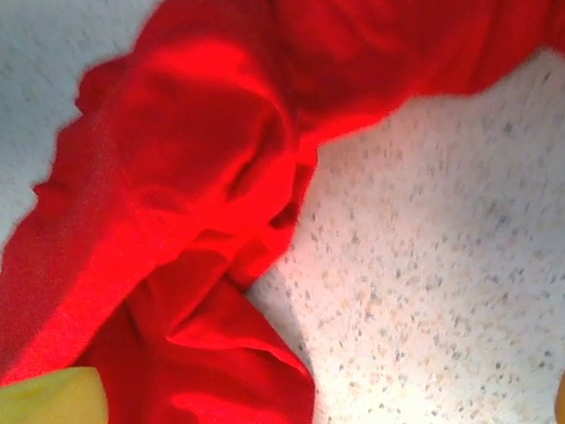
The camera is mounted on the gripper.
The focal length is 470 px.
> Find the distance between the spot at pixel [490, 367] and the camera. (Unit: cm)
19.7 centimeters
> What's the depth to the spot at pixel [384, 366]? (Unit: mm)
214 millimeters
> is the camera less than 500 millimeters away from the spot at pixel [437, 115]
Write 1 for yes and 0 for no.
1
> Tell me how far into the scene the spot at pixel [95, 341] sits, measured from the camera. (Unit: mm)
226 millimeters
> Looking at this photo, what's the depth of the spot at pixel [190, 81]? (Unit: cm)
19.1 centimeters
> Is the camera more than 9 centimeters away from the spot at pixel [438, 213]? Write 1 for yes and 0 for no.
1
